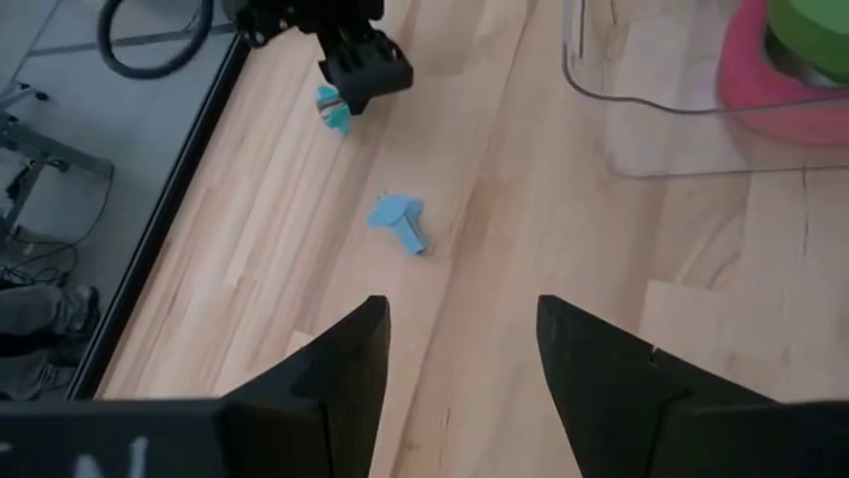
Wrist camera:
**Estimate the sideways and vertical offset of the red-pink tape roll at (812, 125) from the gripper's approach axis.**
right by 221 millimeters, then up by 35 millimeters

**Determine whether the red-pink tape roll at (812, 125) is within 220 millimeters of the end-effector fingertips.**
no

